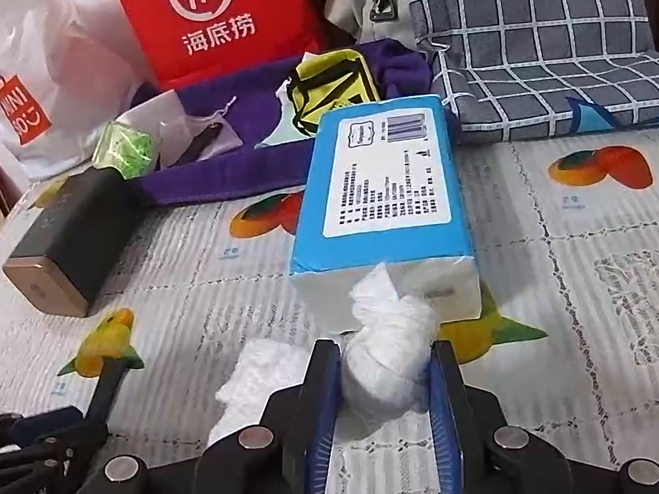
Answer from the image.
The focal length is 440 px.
Input: Is the white tissue @ 388,353 small enough across to fit a 11 mm opening?
Output: No.
Input: For the Miniso bag @ 52,84 and the blue tissue pack, whose distance to the camera is larger? Answer in a sentence.
Output: Comparing the blue tissue pack and the Miniso bag @ 52,84, the more distant object is the Miniso bag.
